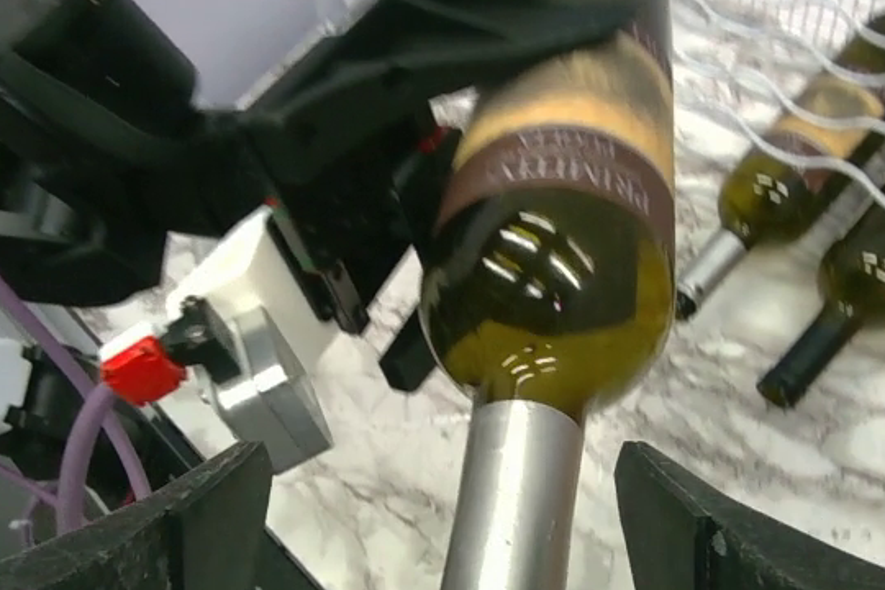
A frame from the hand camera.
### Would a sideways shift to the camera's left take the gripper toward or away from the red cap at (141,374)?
toward

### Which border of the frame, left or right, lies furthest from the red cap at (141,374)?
right

